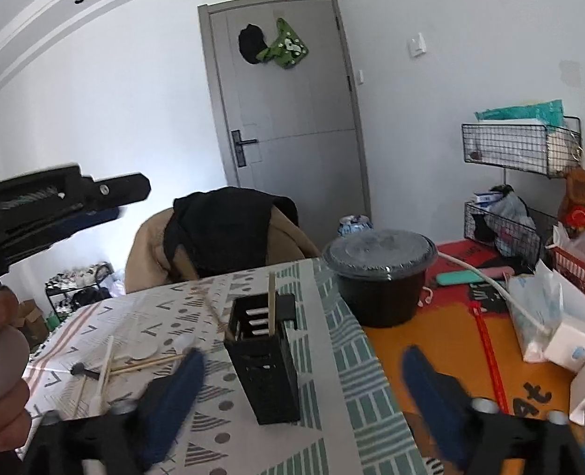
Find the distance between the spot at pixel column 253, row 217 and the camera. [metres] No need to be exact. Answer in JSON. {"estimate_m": 0.69}
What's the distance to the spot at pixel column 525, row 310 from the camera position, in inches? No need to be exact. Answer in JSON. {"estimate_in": 10}
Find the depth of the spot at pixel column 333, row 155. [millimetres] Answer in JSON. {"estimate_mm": 1770}
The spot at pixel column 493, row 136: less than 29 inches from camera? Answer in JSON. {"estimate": true}
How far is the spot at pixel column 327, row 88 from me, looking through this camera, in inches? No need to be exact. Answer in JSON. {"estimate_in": 64}
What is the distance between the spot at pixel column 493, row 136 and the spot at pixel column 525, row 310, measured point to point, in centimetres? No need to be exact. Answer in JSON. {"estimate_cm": 38}
